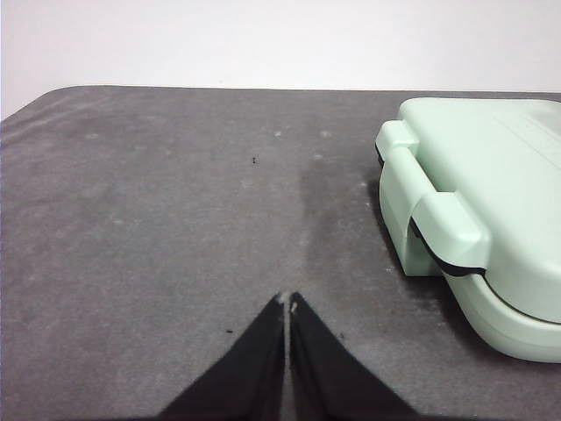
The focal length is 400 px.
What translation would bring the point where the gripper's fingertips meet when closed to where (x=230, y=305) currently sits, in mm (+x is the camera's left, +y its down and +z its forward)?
(39, 35, 150)

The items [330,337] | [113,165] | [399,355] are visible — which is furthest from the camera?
[113,165]

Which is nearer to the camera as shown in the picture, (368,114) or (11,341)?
(11,341)

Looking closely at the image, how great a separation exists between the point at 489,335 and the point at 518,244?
5.6 centimetres

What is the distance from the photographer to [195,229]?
34.3 cm

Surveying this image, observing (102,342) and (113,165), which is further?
(113,165)

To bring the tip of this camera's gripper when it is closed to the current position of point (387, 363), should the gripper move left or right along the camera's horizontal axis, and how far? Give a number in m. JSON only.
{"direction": "right", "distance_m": 0.059}

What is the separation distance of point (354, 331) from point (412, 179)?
0.111 m

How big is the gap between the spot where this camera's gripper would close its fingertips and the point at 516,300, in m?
0.136

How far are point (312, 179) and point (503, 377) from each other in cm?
25.2

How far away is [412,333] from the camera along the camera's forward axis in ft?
0.843

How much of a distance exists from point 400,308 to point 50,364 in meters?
0.221

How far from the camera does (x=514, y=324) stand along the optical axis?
0.202m

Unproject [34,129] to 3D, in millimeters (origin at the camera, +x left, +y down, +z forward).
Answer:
(324, -105, 514)

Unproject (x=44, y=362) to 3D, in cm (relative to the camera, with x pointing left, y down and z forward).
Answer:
(14.2, 8.9, 23.3)

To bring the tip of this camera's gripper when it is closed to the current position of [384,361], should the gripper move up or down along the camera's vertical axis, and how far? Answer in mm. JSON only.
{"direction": "down", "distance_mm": 61}

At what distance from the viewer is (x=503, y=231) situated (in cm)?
20.8

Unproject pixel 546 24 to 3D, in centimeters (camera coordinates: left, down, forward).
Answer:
(-42.2, -30.3, 64.6)

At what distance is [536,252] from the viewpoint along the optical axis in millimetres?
192

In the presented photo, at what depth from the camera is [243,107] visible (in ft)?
1.983

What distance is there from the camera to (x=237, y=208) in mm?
372

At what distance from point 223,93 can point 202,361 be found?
0.515 metres

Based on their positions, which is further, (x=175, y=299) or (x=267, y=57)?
(x=267, y=57)

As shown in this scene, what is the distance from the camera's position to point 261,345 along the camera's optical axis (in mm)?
89

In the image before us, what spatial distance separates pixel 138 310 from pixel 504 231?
8.95 inches

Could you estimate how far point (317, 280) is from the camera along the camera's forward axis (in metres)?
0.295

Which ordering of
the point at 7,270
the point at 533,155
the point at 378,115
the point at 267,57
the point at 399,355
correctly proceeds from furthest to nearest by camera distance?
1. the point at 267,57
2. the point at 378,115
3. the point at 7,270
4. the point at 533,155
5. the point at 399,355
